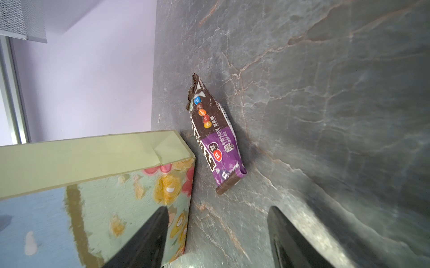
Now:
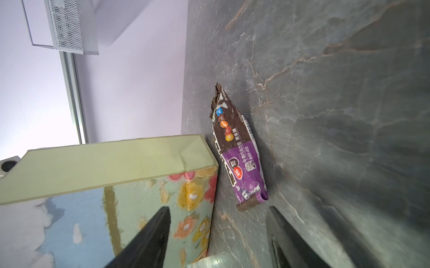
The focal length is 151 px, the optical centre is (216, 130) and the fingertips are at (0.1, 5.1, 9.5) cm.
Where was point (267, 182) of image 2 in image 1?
[244, 162]
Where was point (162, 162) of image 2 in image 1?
[134, 157]
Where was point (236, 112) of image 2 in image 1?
[213, 101]
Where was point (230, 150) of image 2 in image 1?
[209, 136]
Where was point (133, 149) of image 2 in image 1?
[99, 146]
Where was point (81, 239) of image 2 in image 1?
[36, 249]
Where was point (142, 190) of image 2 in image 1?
[113, 186]
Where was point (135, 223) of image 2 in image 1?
[105, 223]
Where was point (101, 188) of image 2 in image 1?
[62, 187]
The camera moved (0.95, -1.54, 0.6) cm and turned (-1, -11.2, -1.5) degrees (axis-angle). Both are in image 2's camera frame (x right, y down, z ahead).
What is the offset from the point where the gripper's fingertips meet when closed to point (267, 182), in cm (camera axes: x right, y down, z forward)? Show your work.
Match in image 1: (244, 162)
Lens distortion: small
With the camera's turn undone = (244, 162) rotated by (1, 11.2, 1.5) degrees = (275, 162)
Shift in y = 162 − 182 = -20 px
Pixels from centre = 162 − 130 = 32 px
Depth = (focal length × move down − pixels from centre × move ahead) ÷ shift = (151 × (-1.54) − 32 × 0.6) ÷ (-20) = (-232.54 − 19.2) ÷ (-20) = -251.74 ÷ (-20) = 12.6 cm
Right of the camera ≈ 4.3 cm
Down from the camera ≈ 4.1 cm
From the fingertips = (right, down, depth) − fingertips = (4.3, 4.1, 12.6) − (0.1, 5.1, 9.5) = (4.2, -1.0, 3.1) cm
Would the fingertips close on that exact spot? no
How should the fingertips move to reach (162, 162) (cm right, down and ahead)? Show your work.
Match in image 1: (134, 157)
Lens distortion: small
With the camera's turn undone = (134, 157) rotated by (1, 11.2, 1.5) degrees = (169, 151)
Shift in y = 151 − 162 = -11 px
Pixels from centre = 151 − 130 = 21 px
Depth = (focal length × move down − pixels from centre × move ahead) ÷ shift = (151 × (-1.54) − 21 × 0.6) ÷ (-11) = (-232.54 − 12.6) ÷ (-11) = -245.14 ÷ (-11) = 22.3 cm
Right of the camera ≈ -8.0 cm
Down from the camera ≈ 4.5 cm
From the fingertips = (right, down, depth) − fingertips = (-8.0, 4.5, 22.3) − (0.1, 5.1, 9.5) = (-8.1, -0.6, 12.8) cm
Would the fingertips close on that exact spot? no
